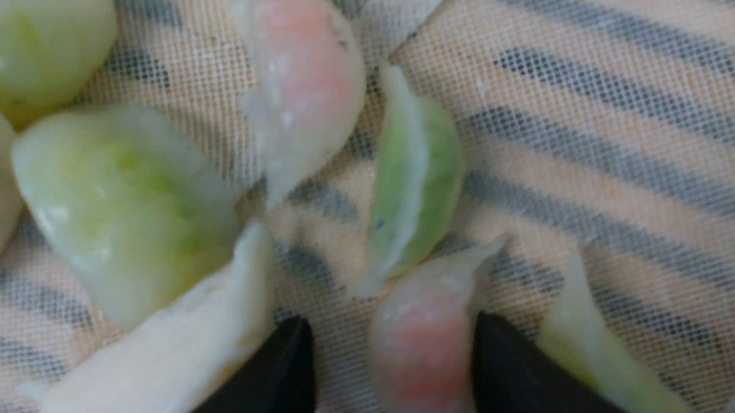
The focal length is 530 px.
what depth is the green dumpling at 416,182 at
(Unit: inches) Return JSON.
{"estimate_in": 4.0}
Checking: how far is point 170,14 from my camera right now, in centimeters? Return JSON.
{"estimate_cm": 11.8}
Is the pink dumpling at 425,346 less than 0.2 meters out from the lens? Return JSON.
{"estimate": true}
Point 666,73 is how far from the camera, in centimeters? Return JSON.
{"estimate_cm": 11.2}
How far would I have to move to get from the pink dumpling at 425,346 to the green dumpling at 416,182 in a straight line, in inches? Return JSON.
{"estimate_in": 1.3}
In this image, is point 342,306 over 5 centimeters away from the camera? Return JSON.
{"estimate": true}
